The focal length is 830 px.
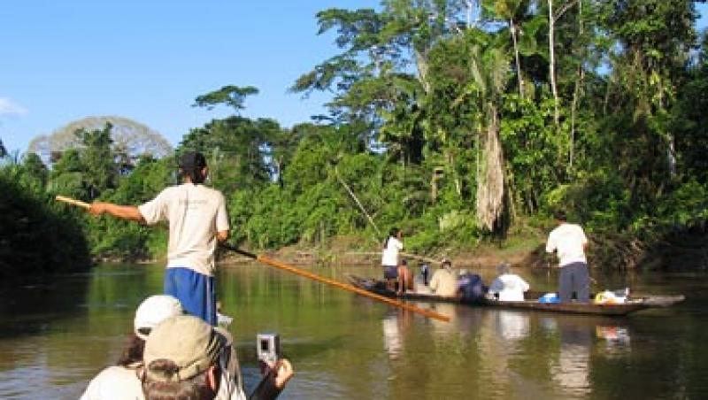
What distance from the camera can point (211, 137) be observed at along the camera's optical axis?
180 ft

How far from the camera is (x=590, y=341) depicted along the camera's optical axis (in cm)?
962

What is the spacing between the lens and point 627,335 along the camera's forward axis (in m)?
10.0

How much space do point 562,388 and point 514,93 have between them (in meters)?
26.2

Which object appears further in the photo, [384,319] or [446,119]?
[446,119]

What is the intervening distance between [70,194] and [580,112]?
112 ft

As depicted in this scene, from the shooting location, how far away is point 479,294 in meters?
14.1

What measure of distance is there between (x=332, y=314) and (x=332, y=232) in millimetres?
28901

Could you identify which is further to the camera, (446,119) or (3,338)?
(446,119)

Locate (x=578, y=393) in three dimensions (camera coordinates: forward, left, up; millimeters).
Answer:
(6773, -1827, -1575)

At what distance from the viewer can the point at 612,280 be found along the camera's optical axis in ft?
69.2

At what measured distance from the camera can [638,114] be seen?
2628 cm

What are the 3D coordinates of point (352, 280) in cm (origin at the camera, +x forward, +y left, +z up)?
(1845, 3, -180)

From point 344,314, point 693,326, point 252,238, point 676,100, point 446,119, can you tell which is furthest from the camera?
point 252,238

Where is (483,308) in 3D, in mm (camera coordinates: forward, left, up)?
(13688, -2134, -1784)

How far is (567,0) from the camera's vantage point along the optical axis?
31.8 metres

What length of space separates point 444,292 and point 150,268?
1159 inches

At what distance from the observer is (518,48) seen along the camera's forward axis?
30.6 metres

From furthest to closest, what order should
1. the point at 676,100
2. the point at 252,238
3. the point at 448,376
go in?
1. the point at 252,238
2. the point at 676,100
3. the point at 448,376

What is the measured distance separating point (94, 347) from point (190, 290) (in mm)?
5018

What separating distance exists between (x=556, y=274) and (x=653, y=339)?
15133mm

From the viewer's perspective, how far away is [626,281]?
20656 millimetres

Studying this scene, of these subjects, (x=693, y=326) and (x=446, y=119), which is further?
(x=446, y=119)
